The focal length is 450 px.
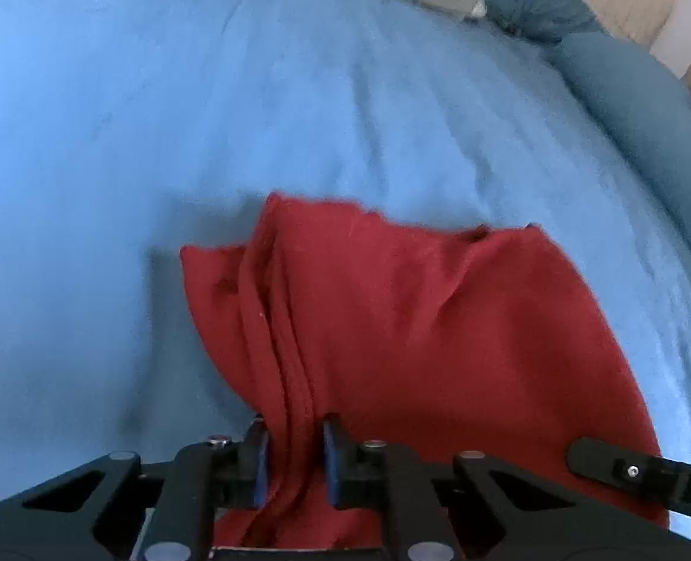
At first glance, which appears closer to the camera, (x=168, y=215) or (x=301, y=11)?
(x=168, y=215)

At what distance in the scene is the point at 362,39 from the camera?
52.5cm

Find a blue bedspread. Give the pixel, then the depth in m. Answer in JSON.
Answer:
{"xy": [64, 179], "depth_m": 0.211}

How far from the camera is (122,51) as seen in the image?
310 millimetres

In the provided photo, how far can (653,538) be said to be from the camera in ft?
0.179

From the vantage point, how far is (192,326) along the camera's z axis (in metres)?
0.194

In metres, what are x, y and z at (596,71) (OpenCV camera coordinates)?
(0.598, -0.504, 0.844)

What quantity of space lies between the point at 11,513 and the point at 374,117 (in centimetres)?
39.1

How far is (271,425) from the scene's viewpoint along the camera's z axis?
14.2cm

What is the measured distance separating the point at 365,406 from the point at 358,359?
20 mm

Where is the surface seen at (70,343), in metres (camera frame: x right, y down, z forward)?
(-0.117, 0.025, 0.163)

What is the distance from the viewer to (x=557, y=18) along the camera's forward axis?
1.093 metres

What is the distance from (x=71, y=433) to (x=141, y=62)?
0.299 m

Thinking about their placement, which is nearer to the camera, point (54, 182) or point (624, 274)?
point (54, 182)

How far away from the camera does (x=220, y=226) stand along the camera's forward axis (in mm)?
236

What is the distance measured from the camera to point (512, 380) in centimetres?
19.3

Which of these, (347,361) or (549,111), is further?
(549,111)

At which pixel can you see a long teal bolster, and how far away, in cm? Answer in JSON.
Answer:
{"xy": [663, 137], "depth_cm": 66.7}

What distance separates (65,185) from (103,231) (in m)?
0.043
